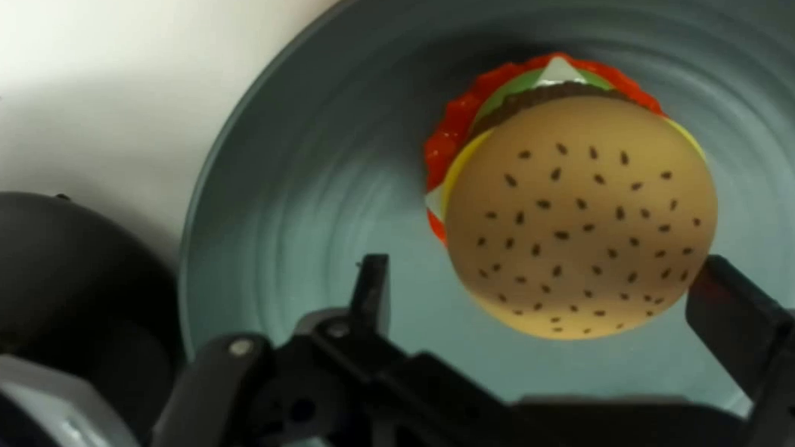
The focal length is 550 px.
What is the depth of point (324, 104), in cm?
16.8
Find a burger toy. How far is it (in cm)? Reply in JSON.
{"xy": [583, 224], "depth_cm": 12.6}
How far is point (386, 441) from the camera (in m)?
0.10
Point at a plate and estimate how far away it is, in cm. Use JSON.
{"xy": [291, 193], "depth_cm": 18.5}
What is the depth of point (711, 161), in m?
0.19
